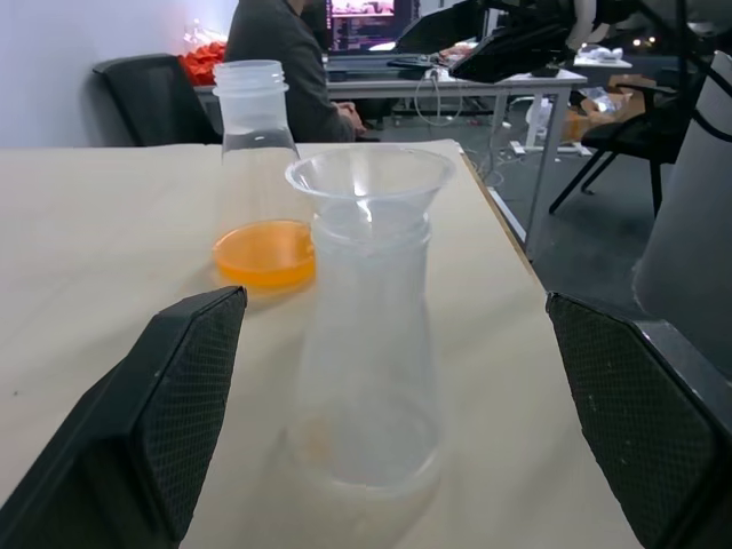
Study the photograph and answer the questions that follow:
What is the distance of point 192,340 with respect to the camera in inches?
2.79

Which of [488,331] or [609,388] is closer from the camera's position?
[609,388]

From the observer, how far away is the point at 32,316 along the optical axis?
0.986 ft

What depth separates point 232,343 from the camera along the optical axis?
9.3 cm

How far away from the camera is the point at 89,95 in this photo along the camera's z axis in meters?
0.887

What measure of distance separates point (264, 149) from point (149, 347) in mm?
233

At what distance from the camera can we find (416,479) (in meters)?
0.195

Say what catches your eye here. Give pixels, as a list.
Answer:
- funnel (368, 180)

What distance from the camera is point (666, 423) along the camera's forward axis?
64 millimetres

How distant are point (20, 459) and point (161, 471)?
0.204 m

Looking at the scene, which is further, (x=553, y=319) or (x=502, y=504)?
(x=502, y=504)

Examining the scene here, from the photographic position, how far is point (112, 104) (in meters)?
0.949

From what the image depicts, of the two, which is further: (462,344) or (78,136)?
(78,136)

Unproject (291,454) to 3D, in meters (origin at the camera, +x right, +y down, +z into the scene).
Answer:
(-0.034, 0.082, 0.203)

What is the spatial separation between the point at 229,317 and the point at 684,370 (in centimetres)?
7.8

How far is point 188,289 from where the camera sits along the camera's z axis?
0.326 metres

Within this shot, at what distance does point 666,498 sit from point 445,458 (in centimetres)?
14.8

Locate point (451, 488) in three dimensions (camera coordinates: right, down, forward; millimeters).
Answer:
(37, 92, 191)
